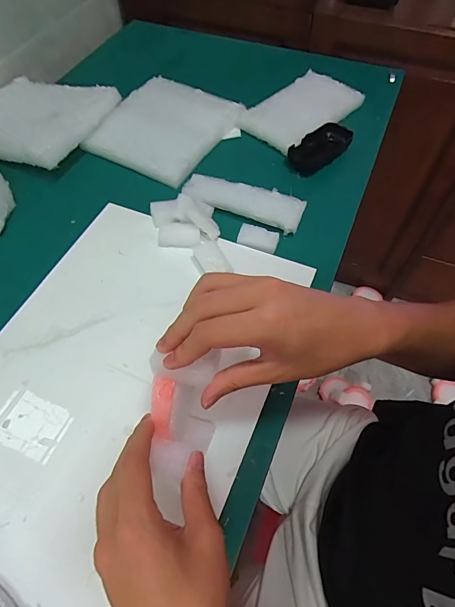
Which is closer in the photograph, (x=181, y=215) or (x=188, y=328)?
(x=188, y=328)

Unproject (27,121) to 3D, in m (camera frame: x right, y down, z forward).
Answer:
(-0.309, -0.283, 0.603)

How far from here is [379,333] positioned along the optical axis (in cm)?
26.9

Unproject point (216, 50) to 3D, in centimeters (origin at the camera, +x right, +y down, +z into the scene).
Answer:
(-2.1, -50.9, 78.3)

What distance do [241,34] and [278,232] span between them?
67.7 cm

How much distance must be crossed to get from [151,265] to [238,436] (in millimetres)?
234

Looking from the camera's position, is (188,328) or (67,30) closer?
(188,328)

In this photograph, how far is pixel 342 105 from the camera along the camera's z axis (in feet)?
2.174

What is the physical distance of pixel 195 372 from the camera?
27.4cm

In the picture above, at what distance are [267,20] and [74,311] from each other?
0.778 m

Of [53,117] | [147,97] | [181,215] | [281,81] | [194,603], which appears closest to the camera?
[194,603]

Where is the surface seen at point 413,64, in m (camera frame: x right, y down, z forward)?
(0.370, -0.476, 0.773)

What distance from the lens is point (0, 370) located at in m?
0.408

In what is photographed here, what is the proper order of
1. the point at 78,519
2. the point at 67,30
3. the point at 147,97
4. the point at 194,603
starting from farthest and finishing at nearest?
1. the point at 67,30
2. the point at 147,97
3. the point at 78,519
4. the point at 194,603

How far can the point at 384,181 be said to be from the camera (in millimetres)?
898

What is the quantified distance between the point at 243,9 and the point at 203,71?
180 mm

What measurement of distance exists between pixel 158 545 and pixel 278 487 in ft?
1.200

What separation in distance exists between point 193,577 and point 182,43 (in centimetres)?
93.8

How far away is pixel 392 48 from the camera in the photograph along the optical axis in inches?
30.92

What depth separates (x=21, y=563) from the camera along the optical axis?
1.042 feet

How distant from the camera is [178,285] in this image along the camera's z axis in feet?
1.535

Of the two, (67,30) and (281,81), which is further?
(67,30)

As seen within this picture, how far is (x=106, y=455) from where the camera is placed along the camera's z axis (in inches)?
14.19
